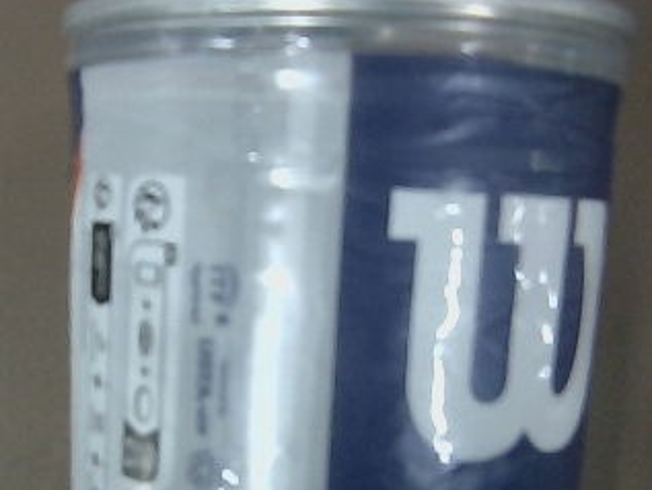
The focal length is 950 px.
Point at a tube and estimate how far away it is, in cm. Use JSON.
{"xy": [363, 470], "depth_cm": 10.8}
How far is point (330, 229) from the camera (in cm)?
10.4
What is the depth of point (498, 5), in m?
0.115
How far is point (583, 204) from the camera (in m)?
0.111
